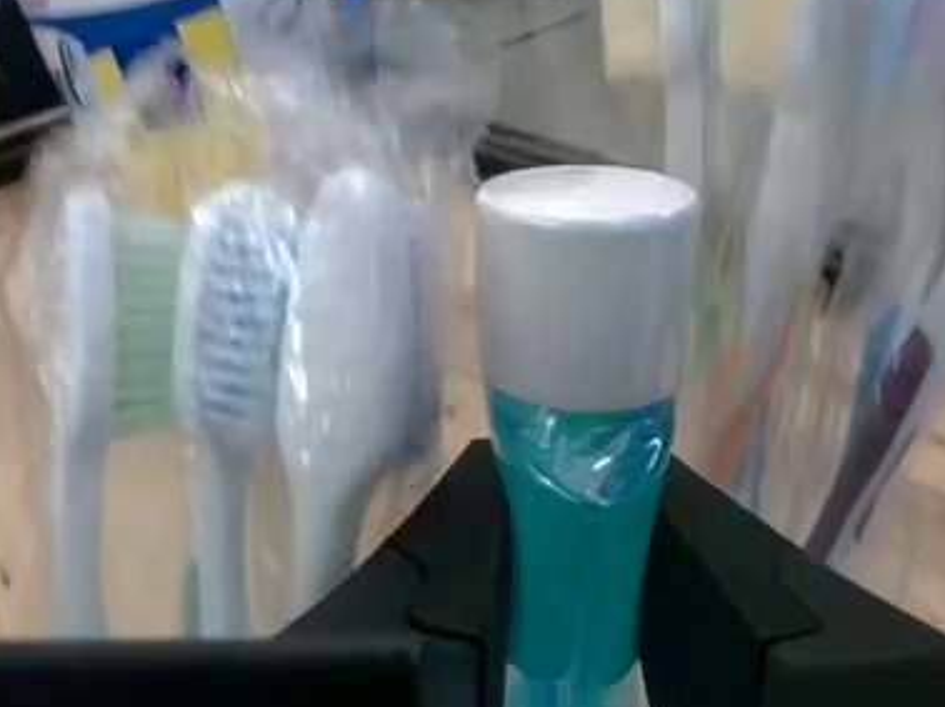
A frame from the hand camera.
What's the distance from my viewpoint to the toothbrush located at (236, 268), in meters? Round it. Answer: Depth: 0.09 m.
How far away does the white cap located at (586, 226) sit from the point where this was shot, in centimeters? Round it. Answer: Depth: 7 cm.
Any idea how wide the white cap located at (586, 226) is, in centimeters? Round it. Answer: Probably around 2 cm.
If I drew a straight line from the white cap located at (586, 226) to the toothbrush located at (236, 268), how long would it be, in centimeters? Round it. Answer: 4 cm
